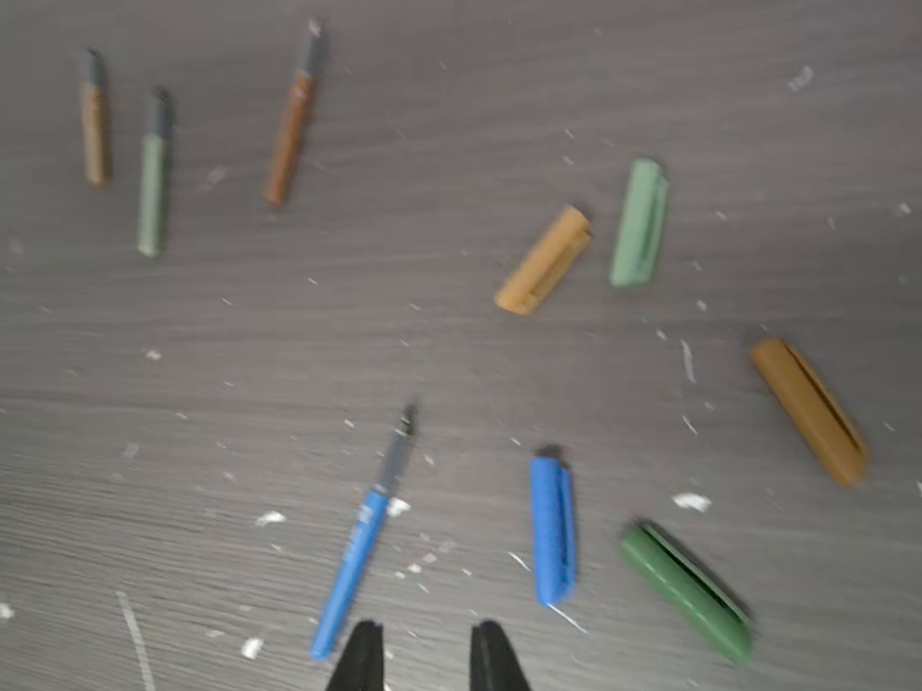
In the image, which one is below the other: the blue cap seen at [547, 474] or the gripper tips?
the gripper tips
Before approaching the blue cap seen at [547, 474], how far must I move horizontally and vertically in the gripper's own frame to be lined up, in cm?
right: 5.6, then down: 8.5
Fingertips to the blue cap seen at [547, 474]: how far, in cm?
17.2
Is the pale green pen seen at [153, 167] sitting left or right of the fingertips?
left
